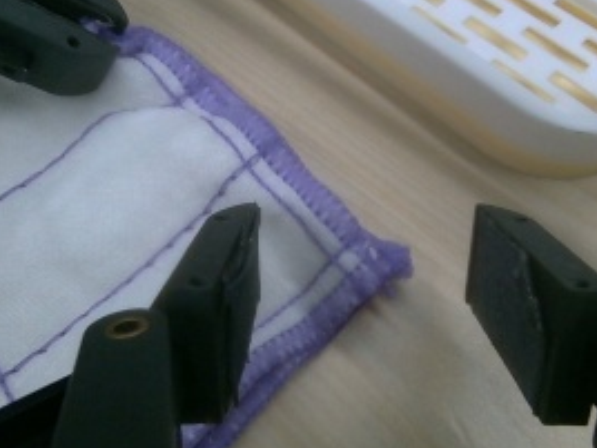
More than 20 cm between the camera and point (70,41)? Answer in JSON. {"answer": false}
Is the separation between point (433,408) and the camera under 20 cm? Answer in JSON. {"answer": true}
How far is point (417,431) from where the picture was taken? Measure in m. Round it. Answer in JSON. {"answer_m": 0.12}
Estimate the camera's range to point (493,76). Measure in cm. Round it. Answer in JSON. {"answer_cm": 13}
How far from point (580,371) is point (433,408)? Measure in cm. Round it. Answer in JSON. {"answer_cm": 6}
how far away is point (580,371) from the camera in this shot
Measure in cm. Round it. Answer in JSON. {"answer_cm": 7}
